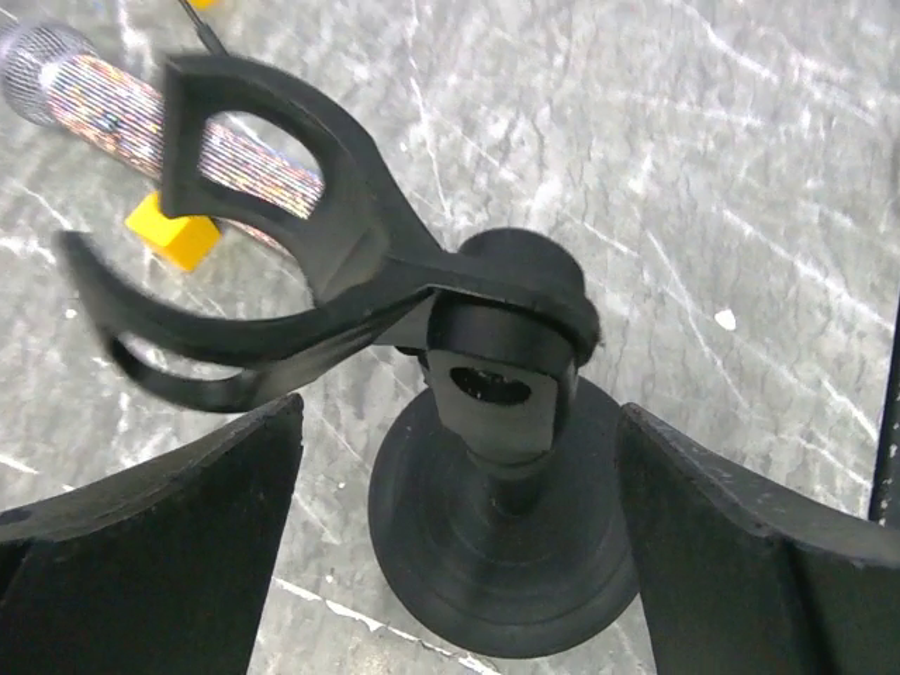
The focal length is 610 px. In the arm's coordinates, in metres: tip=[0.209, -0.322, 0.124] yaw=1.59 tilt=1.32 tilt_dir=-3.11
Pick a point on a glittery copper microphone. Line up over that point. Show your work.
Glittery copper microphone: pixel (68, 90)
Going straight down, the gripper lands at: (457, 412)
Offset right in the image ≈ -0.195 m
Offset up in the image ≈ 0.179 m
Image right, in the arm's axes = (cos(yaw), sin(yaw)) = (cos(1.59), sin(1.59)) = (-0.019, 1.000)
Image up, in the arm's axes = (-sin(yaw), cos(yaw)) = (-1.000, -0.019)
Move = offset right × image right + offset up × image up = -0.195 × (-0.019, 1.000) + 0.179 × (-1.000, -0.019) = (-0.175, -0.198) m
Goal = tip + move = (0.209, -0.322) + (-0.175, -0.198) = (0.034, -0.520) m
Distance to move = √((-0.175)² + (-0.198)²) = 0.264 m
Lined up to begin with (within 0.02 m)? 0.264 ≥ 0.02, so no
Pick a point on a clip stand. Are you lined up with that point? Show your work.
Clip stand: pixel (494, 505)
Going straight down, the gripper lands at: (457, 412)
Offset right in the image ≈ 0.007 m
Offset up in the image ≈ -0.006 m
Image right, in the arm's axes = (cos(yaw), sin(yaw)) = (cos(1.59), sin(1.59)) = (-0.019, 1.000)
Image up, in the arm's axes = (-sin(yaw), cos(yaw)) = (-1.000, -0.019)
Move = offset right × image right + offset up × image up = 0.007 × (-0.019, 1.000) + (-0.006) × (-1.000, -0.019) = (0.006, 0.007) m
Goal = tip + move = (0.209, -0.322) + (0.006, 0.007) = (0.215, -0.315) m
Distance to move = √(0.006² + 0.007²) = 0.009 m
Lined up (within 0.02 m)? 0.009 < 0.02, so yes
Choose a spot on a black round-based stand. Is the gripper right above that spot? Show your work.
Black round-based stand: pixel (515, 582)
Going straight down, the gripper lands at: (457, 412)
Offset right in the image ≈ 0.015 m
Offset up in the image ≈ -0.033 m
Image right, in the arm's axes = (cos(yaw), sin(yaw)) = (cos(1.59), sin(1.59)) = (-0.019, 1.000)
Image up, in the arm's axes = (-sin(yaw), cos(yaw)) = (-1.000, -0.019)
Move = offset right × image right + offset up × image up = 0.015 × (-0.019, 1.000) + (-0.033) × (-1.000, -0.019) = (0.033, 0.016) m
Goal = tip + move = (0.209, -0.322) + (0.033, 0.016) = (0.242, -0.306) m
Distance to move = √(0.033² + 0.016²) = 0.037 m
Lined up (within 0.02 m)? 0.037 ≥ 0.02, so no
